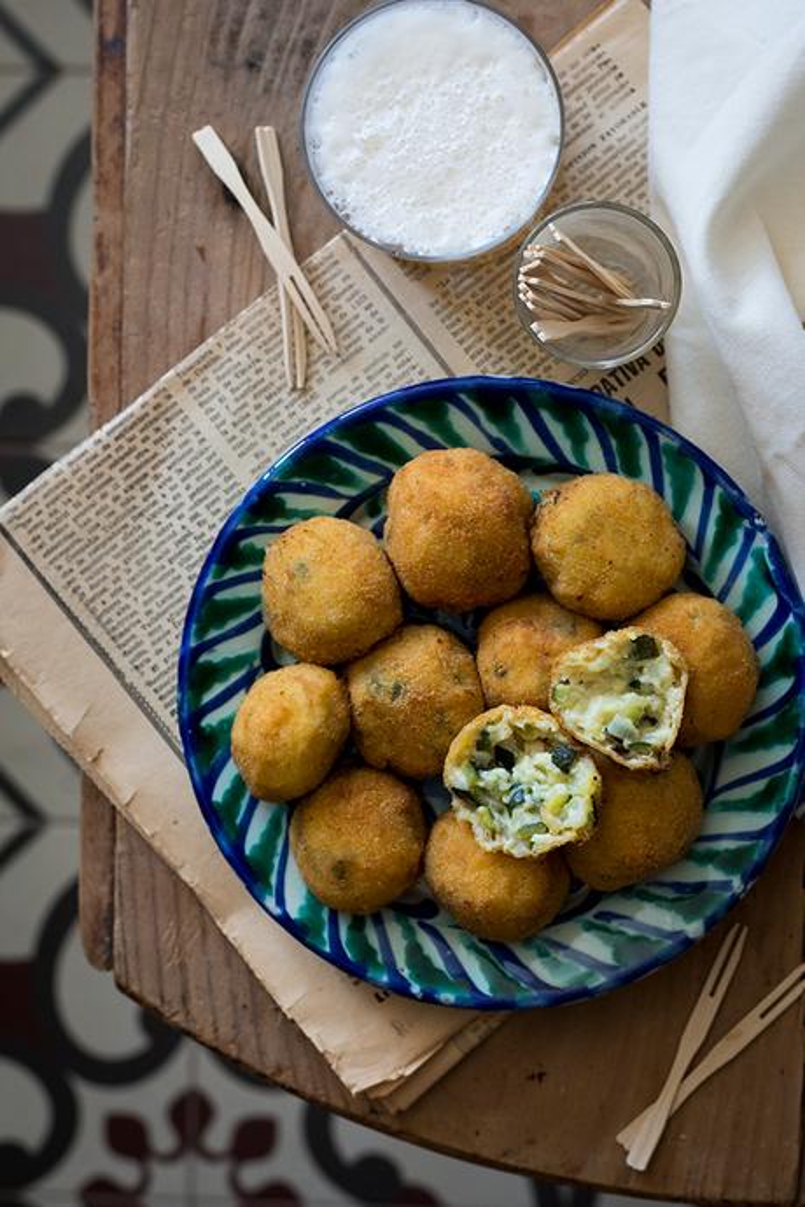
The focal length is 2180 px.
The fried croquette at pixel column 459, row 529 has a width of 4.8 cm.
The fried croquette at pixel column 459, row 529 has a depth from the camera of 69.1 cm.
